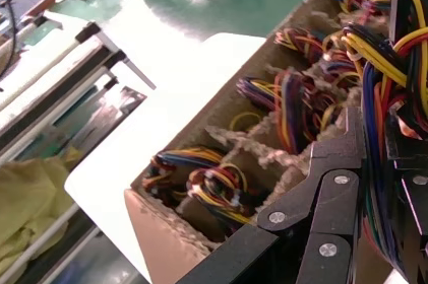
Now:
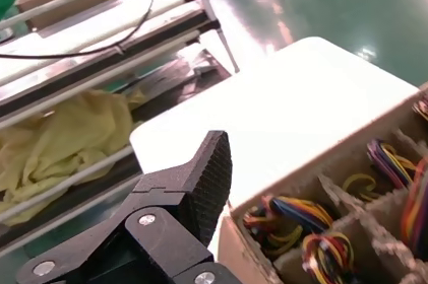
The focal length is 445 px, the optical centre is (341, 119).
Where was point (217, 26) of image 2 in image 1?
[122, 57]
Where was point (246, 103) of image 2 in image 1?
[166, 115]
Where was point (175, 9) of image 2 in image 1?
[72, 53]
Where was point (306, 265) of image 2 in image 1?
[190, 191]
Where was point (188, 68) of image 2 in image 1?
[115, 111]
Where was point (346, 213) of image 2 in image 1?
[232, 147]
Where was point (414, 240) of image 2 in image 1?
[292, 144]
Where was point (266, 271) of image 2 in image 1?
[165, 215]
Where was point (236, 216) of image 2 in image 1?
[136, 186]
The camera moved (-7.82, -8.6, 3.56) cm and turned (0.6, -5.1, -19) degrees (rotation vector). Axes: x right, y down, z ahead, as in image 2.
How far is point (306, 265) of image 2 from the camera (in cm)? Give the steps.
Same point in image 1: (190, 191)
Lens distortion: small
Without the rotation = (190, 191) rotated by (-0.6, 5.1, 19) degrees = (217, 148)
Shift in y = 148 − 265 = -117 px
Pixels from centre = 148 − 119 = 29 px
Depth = (focal length × move down − pixels from centre × move ahead) ÷ shift = (445 × (-8.6) − 29 × 3.56) ÷ (-117) = (-3827 − 103.24) ÷ (-117) = -3930.24 ÷ (-117) = 33.6 cm
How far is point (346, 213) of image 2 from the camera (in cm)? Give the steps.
Same point in image 1: (232, 147)
Lens distortion: small
Without the rotation = (232, 147) rotated by (-0.6, 5.1, 19) degrees = (269, 121)
Shift in y = 121 − 213 = -92 px
Pixels from centre = 121 − 119 = 2 px
Depth = (focal length × move down − pixels from centre × move ahead) ÷ shift = (445 × (-8.6) − 2 × 3.56) ÷ (-92) = (-3827 − 7.12) ÷ (-92) = -3834.12 ÷ (-92) = 41.7 cm
